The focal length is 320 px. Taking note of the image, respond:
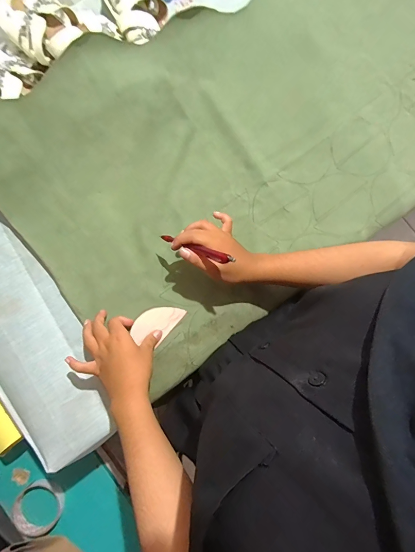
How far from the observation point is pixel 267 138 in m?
0.581

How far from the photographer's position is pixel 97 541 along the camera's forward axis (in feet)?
1.918

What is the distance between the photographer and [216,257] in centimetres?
42.1

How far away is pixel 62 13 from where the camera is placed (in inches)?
21.13

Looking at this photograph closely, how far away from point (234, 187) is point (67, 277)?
0.318 meters

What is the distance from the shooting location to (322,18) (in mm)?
617

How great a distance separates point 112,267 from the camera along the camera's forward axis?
52.5cm

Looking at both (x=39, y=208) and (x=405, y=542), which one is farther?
(x=39, y=208)

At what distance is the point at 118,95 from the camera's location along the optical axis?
0.512 m

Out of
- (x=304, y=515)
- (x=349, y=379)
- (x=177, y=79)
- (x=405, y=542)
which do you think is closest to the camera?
(x=405, y=542)

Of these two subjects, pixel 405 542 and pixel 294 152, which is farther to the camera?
pixel 294 152

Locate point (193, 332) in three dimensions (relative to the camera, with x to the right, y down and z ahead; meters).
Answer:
(-0.022, 0.090, 0.506)

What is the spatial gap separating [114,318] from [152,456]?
19.7cm

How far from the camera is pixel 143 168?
0.546 m

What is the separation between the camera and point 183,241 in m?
0.442

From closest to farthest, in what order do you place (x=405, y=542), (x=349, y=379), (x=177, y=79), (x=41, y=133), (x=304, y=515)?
(x=405, y=542)
(x=304, y=515)
(x=349, y=379)
(x=41, y=133)
(x=177, y=79)

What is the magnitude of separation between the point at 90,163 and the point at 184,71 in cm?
23.4

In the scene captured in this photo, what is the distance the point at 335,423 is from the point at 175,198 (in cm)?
43.9

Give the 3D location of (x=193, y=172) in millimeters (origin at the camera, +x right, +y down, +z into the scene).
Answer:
(-25, -181, 560)

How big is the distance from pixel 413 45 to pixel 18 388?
0.925m

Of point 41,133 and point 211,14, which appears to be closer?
point 41,133

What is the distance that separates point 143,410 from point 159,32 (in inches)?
23.54

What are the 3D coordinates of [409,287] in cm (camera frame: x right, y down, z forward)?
(15.6, 0.9, 24.8)
